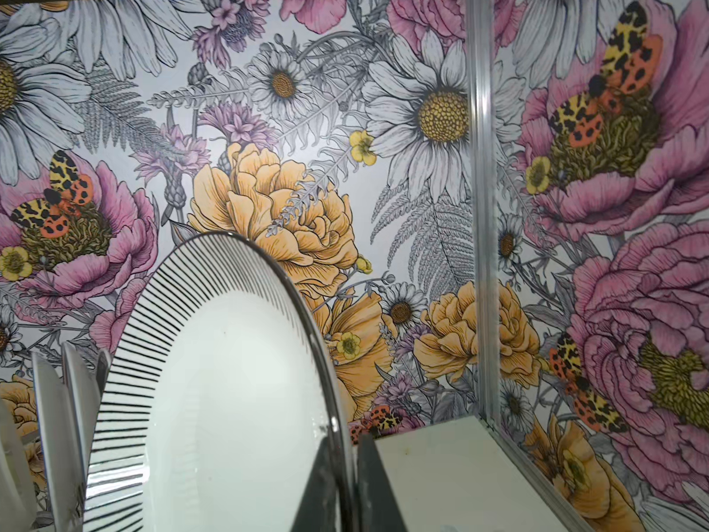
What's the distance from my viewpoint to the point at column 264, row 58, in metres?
It's roughly 0.572 metres from the lens.
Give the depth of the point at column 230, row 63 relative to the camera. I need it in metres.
Looks like 0.563 metres.
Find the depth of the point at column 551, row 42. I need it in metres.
Roughly 0.481 metres.
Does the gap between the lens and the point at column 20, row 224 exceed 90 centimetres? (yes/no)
No.
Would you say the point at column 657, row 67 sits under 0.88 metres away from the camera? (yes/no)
Yes.
